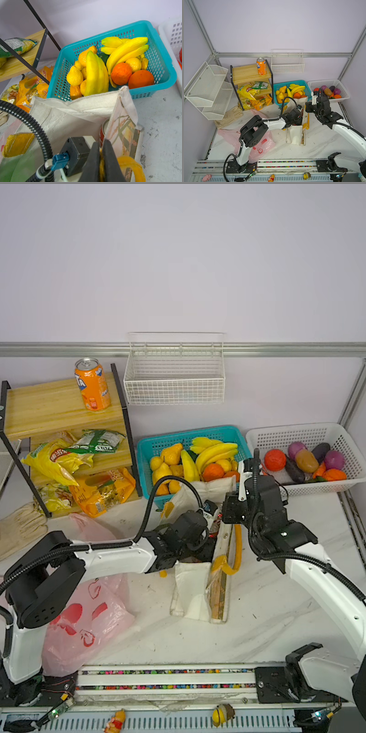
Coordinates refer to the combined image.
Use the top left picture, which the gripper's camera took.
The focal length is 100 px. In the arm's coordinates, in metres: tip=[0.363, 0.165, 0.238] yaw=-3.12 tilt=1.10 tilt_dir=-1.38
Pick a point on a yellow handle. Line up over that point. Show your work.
Yellow handle: at (130, 164)
Spot straight below the gripper: (125, 157)
Gap right in the image ≈ 0.024 m
Gap up in the image ≈ -0.013 m
Image right, in the arm's axes = (cos(yaw), sin(yaw)) = (cos(-3.12), sin(-3.12)) = (-1.000, -0.022)
Image up, in the arm's axes = (-sin(yaw), cos(yaw)) = (0.022, -1.000)
Move = gap right * image right + gap up * image up = 0.024 * (-1.000, -0.022) + (-0.013) * (0.022, -1.000) = (-0.024, 0.012) m
Target = tip + move = (0.363, 0.165) + (-0.024, 0.012) = (0.339, 0.177) m
Length of the move = sqrt((-0.024)^2 + 0.012^2) = 0.027 m
Lined up already (within 0.02 m)? 0.027 >= 0.02, so no
